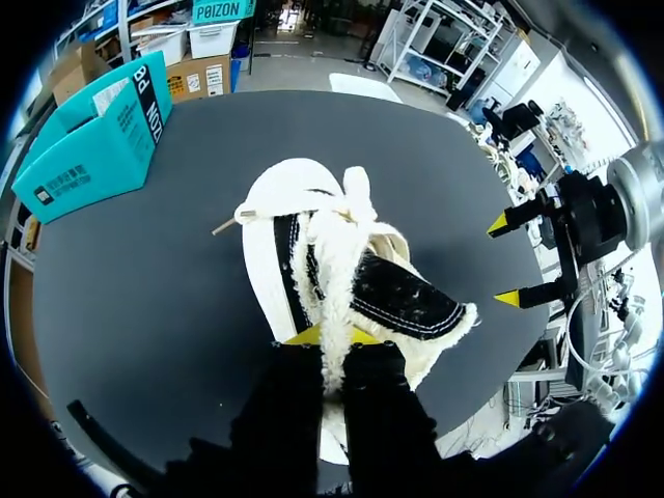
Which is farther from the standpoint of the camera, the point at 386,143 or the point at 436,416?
the point at 386,143

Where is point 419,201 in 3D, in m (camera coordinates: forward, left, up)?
(0.340, -0.142, 0.070)

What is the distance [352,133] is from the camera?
0.371 meters

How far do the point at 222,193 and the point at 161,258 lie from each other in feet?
0.386

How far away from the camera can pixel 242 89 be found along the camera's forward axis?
4.955 feet

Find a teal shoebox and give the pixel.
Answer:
[93, 146]

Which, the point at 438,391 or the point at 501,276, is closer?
the point at 438,391

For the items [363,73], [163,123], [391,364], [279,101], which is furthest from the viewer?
[363,73]

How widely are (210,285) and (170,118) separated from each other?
35.6cm

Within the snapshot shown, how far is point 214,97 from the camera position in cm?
33.8

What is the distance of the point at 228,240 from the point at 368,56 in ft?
11.305

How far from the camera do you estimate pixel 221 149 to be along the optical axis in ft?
0.939

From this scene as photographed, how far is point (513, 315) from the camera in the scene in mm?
307

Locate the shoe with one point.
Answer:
[310,239]

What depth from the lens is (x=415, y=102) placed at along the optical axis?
2217 millimetres

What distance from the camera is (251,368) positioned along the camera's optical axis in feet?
0.620

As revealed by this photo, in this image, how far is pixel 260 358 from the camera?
19.6 cm

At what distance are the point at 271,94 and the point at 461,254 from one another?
483mm

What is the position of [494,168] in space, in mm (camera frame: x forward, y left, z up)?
(510, -490, 231)
